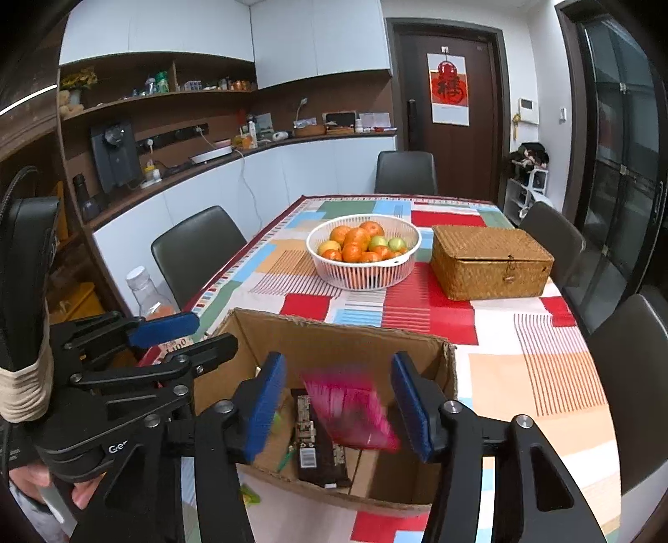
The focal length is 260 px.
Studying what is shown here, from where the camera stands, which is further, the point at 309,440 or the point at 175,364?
the point at 309,440

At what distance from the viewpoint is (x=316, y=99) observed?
5.538ft

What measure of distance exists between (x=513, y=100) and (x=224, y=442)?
2.424m

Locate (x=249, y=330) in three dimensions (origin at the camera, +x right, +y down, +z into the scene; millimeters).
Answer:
(-101, 48, 279)

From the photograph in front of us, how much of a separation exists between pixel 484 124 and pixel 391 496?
8.076 ft

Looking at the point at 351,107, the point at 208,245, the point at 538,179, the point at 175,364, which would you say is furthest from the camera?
the point at 351,107

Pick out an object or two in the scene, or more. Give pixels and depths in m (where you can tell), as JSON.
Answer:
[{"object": "dark snack bar", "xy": [313, 442], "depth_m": 0.244}, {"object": "blurred pink packet", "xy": [350, 409]}, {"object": "orange drink bottle", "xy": [148, 292], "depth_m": 0.311}, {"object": "open cardboard box", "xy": [334, 338], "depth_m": 0.242}, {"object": "closed wicker box", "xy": [491, 259], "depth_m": 0.405}]

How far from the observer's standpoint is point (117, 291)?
2.356 ft

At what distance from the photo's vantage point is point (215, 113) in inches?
57.99

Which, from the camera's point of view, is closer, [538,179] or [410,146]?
[538,179]

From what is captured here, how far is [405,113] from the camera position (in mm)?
1736

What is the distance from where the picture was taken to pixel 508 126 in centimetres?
142.4

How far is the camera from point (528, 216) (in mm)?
689

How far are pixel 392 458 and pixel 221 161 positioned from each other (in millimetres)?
1472

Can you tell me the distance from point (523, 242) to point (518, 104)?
1895 millimetres

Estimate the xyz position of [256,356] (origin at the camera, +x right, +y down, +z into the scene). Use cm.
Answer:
(-10.4, 8.7, 30.7)

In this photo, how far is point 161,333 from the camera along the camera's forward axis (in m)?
0.147

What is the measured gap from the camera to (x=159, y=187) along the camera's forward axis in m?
0.841
